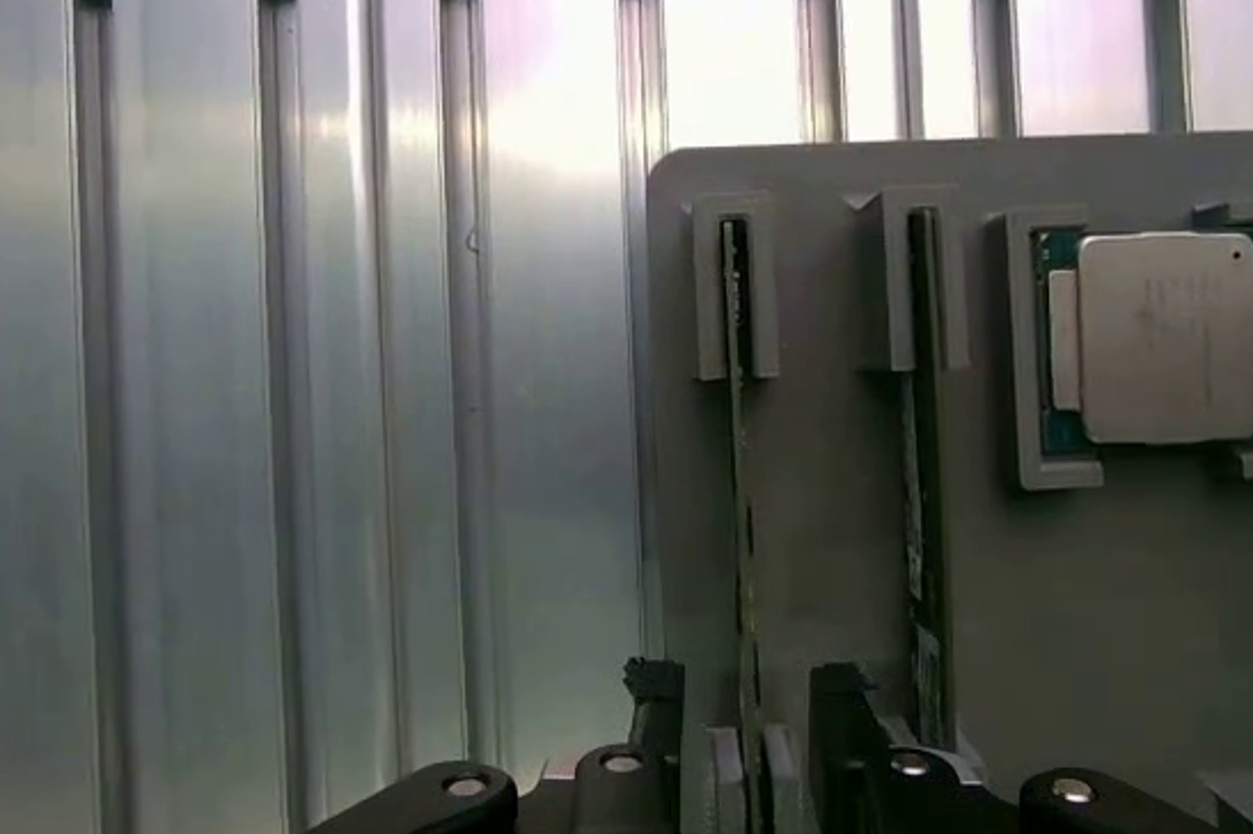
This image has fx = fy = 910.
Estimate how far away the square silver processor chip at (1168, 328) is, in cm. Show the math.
Real size ~ 4.2 cm
Edges: (1165, 235), (1173, 443)
Apparent size = sqrt((1173 - 1165)**2 + (443 - 235)**2) = 208 px
Distance from the camera = focal length * real size / apparent size = 910 * 4.2 / 208 = 18.4 cm
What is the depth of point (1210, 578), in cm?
19.6
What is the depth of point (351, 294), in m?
0.197
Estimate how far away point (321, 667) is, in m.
0.196
